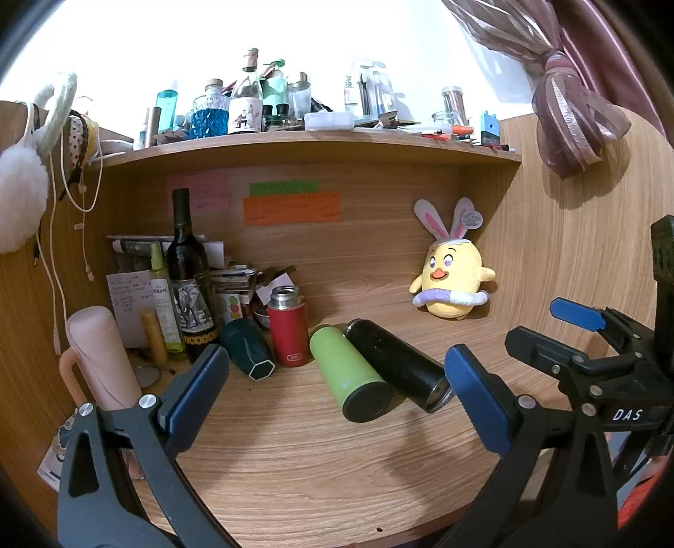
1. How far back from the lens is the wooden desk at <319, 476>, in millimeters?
207 millimeters
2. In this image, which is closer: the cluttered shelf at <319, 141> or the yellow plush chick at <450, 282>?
The cluttered shelf
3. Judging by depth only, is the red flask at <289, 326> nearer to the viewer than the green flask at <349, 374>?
No
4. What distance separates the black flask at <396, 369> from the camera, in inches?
12.5 inches
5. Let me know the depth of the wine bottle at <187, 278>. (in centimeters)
33.7 centimeters
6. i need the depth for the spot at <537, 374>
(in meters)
0.314 meters
